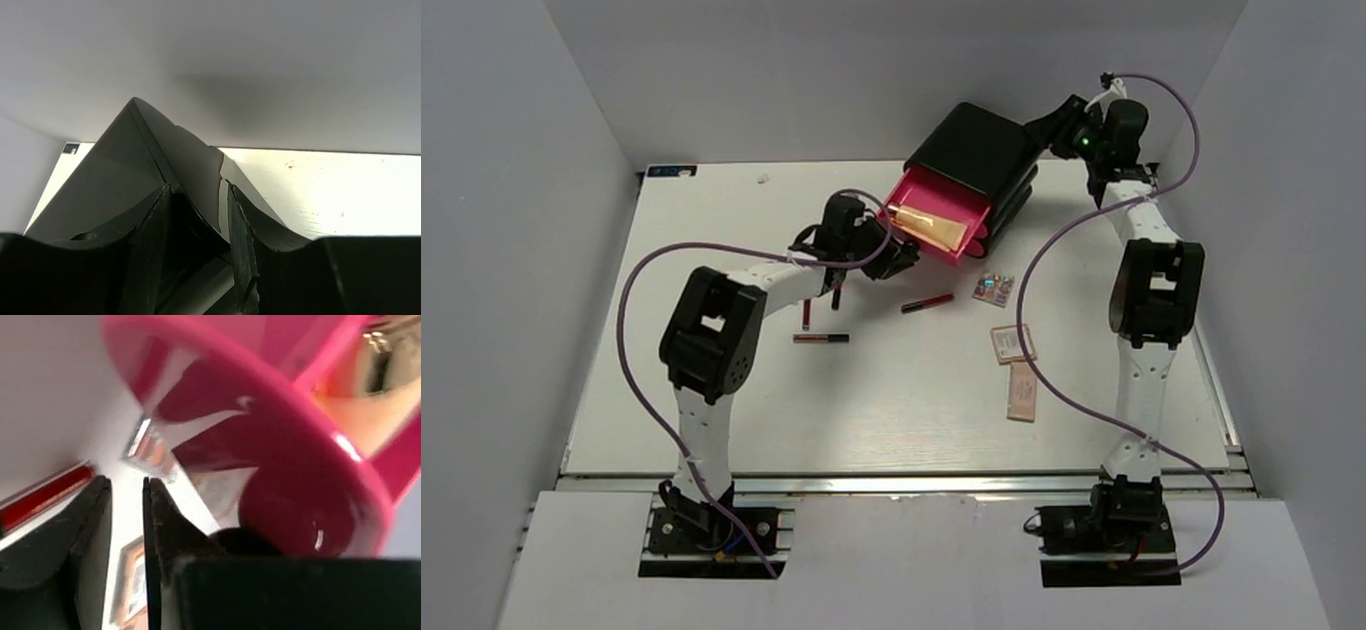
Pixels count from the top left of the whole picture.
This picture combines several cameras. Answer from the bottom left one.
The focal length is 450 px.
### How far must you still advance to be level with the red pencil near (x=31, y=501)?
1.3 inches

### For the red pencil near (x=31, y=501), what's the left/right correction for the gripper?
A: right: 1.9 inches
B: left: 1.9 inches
B: left: 1.9 inches

